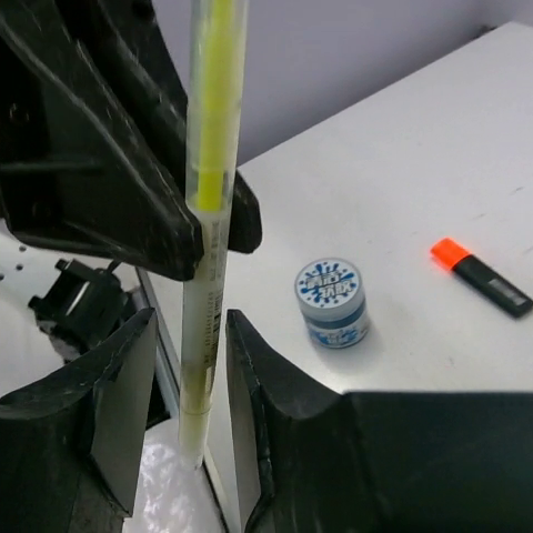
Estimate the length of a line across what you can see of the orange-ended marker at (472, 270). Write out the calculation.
Physical size ≈ 10.5 cm
Endpoints: (435, 244), (528, 311)
Size in pixels = √((528 - 435)² + (311 - 244)²) = 115 px
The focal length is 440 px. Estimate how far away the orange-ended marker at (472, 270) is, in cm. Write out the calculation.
Distance from the camera = focal length · physical size / size in pixels = 440 · 10.5 / 115 = 40.2 cm
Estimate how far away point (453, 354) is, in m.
0.396
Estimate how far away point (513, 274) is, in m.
0.424
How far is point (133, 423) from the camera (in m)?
0.100
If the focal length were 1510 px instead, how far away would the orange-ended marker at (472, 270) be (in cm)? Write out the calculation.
Distance from the camera = focal length · physical size / size in pixels = 1510 · 10.5 / 115 = 137.9 cm
